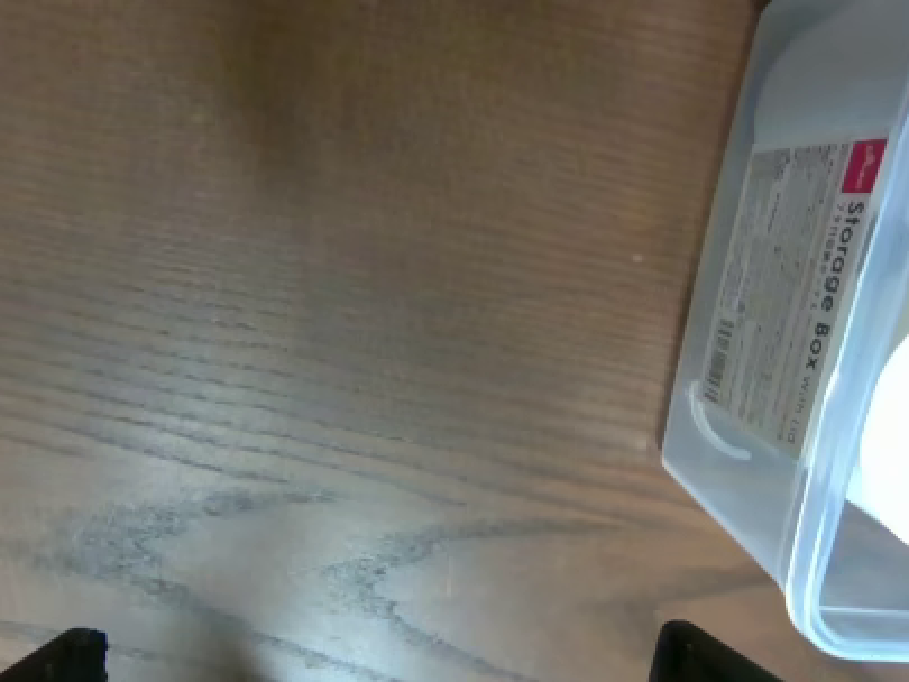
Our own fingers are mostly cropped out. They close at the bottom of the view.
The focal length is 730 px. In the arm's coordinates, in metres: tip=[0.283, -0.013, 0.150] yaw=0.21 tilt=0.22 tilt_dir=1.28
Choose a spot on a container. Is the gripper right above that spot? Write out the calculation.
Container: pixel (860, 63)
Where the gripper would land: (311, 379)
Error right in the picture ≈ 0.134 m
Error up in the picture ≈ 0.094 m
Picture right, in the arm's axes = (cos(yaw), sin(yaw)) = (cos(0.21), sin(0.21)) = (0.978, 0.208)
Picture up, in the arm's axes = (-sin(yaw), cos(yaw)) = (-0.208, 0.978)
Move = error right × picture right + error up × picture up = 0.134 × (0.978, 0.208) + 0.094 × (-0.208, 0.978) = (0.112, 0.120) m
Target = tip + move = (0.283, -0.013) + (0.112, 0.120) = (0.395, 0.107) m
Length of the move = √(0.112² + 0.120²) = 0.164 m
Lined up (within 0.02 m)? 0.164 ≥ 0.02, so no
